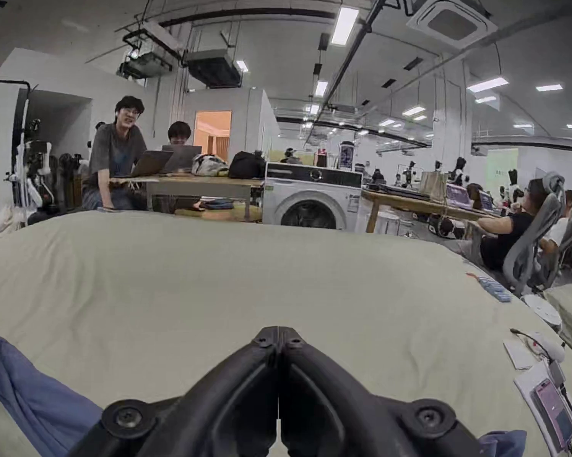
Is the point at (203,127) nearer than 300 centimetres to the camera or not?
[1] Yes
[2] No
[2]
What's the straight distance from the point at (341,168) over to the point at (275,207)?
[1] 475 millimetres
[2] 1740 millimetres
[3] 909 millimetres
[1]
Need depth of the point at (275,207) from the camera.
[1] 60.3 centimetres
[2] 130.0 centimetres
[2]
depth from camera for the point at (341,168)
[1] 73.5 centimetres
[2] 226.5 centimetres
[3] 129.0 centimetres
[3]
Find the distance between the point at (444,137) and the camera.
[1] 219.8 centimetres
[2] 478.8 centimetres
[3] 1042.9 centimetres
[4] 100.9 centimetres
[2]
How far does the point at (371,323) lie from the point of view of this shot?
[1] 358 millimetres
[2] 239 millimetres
[1]
